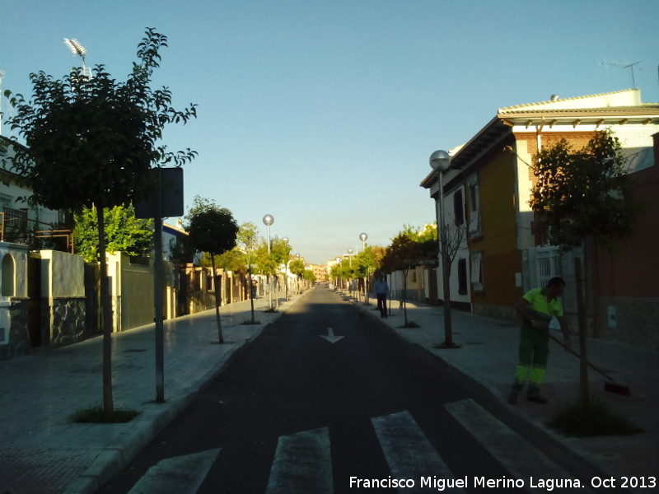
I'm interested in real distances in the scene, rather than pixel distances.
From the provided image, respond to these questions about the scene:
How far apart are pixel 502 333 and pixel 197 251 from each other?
9.32 m

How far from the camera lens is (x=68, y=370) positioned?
1091 centimetres

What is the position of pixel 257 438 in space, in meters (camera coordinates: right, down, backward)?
(-0.77, 2.04, -6.23)

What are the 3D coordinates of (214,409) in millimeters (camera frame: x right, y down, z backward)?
(-1537, 2177, -7820)

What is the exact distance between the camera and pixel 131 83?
6.64 m

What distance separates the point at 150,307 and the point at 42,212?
5.39 m

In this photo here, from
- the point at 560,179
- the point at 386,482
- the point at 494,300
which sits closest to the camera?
the point at 386,482

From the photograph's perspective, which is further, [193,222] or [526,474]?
[193,222]

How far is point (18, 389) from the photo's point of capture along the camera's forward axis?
8930 millimetres

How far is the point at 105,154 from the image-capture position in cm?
626

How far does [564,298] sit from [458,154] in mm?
10268

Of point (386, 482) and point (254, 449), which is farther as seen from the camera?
point (254, 449)

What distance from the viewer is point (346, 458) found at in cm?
545

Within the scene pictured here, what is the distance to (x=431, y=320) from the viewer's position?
22656mm

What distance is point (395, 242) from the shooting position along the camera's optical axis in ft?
86.4

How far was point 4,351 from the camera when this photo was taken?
12.1 metres

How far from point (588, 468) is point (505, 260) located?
55.9 feet

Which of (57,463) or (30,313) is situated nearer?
(57,463)

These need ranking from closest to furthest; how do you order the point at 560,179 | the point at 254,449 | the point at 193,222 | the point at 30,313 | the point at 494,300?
1. the point at 254,449
2. the point at 560,179
3. the point at 30,313
4. the point at 193,222
5. the point at 494,300

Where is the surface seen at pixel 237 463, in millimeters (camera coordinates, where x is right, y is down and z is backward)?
(-842, 1981, -5355)

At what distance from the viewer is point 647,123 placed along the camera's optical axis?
19422 mm

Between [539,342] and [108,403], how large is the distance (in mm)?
5207

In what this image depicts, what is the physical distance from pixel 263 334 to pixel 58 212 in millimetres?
9851
